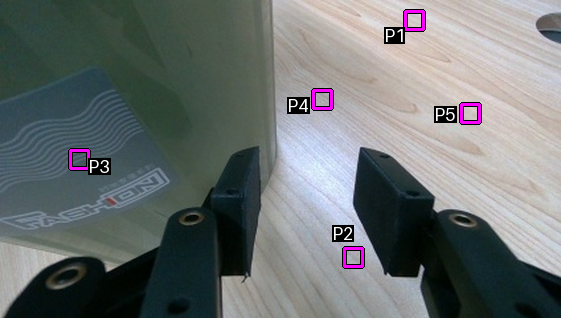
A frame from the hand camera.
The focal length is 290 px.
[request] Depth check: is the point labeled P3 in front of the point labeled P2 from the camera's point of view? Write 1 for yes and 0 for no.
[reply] 1
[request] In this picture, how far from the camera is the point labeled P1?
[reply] 0.271 meters
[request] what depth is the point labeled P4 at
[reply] 0.226 meters
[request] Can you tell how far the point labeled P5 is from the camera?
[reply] 0.204 meters
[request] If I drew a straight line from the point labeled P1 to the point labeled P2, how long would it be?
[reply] 0.234 meters
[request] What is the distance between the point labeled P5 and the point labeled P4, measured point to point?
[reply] 0.106 meters
